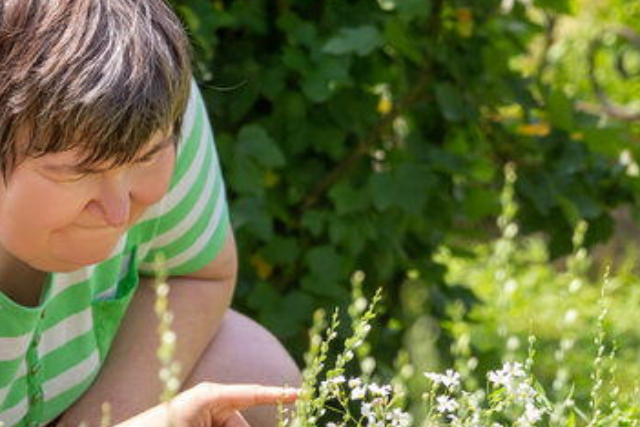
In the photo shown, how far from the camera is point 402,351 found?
3.29 meters

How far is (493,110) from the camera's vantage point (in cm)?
352

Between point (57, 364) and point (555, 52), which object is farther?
point (555, 52)

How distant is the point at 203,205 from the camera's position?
8.76 ft

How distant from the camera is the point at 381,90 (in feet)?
11.5

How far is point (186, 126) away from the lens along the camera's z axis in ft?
8.61

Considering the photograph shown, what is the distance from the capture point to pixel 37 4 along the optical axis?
2.24 meters

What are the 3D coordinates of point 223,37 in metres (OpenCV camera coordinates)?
(-0.18, -0.33, 3.33)

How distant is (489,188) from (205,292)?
3.69 ft

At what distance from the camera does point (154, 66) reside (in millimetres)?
2206

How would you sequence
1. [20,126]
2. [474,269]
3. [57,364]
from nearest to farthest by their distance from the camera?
[20,126]
[57,364]
[474,269]

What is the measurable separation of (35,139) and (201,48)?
110 centimetres

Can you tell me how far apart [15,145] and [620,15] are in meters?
3.72

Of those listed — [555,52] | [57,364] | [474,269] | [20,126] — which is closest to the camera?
[20,126]

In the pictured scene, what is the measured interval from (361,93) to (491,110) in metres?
0.32

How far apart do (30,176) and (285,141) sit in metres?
1.16

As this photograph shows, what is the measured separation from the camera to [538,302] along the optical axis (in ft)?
14.8

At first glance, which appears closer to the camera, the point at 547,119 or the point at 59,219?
the point at 59,219

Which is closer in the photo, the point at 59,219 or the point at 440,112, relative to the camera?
the point at 59,219

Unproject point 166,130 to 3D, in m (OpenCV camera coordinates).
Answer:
(-0.20, -0.11, 2.24)

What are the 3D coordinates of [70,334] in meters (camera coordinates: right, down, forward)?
(-0.37, 0.18, 2.59)

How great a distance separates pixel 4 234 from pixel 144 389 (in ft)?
1.40

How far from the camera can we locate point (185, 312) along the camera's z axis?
2.65 metres
